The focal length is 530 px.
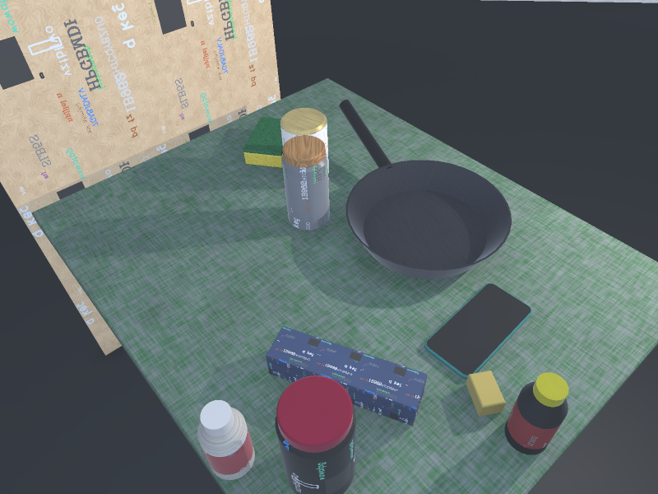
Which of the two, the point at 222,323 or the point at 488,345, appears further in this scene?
the point at 222,323

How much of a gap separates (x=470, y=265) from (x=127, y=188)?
0.582 metres

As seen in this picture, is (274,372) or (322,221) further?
(322,221)

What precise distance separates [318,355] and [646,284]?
46.8 centimetres

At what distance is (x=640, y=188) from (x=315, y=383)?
5.918ft

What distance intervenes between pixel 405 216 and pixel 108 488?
0.938 metres

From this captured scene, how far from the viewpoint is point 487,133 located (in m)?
2.125

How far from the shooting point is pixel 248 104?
4.289 feet

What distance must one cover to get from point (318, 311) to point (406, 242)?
0.585ft

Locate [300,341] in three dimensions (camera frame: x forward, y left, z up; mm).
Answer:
(630, 34, -112)

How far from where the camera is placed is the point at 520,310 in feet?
2.271

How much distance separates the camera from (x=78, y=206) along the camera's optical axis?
875mm

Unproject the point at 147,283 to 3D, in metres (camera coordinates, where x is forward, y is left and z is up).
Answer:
(0.754, 0.258, -0.052)

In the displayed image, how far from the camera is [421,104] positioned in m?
2.287

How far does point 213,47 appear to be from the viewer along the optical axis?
1158mm

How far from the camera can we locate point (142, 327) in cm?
70.1

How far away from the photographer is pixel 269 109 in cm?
106.4

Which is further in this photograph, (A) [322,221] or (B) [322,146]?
(A) [322,221]

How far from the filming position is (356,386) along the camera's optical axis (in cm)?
58.7

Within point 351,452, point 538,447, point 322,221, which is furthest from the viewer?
point 322,221

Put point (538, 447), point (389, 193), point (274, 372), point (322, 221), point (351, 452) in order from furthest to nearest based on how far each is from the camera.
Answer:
1. point (389, 193)
2. point (322, 221)
3. point (274, 372)
4. point (538, 447)
5. point (351, 452)

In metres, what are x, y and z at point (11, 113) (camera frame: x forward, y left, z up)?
(0.961, 0.575, 0.242)

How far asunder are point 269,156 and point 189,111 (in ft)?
1.283
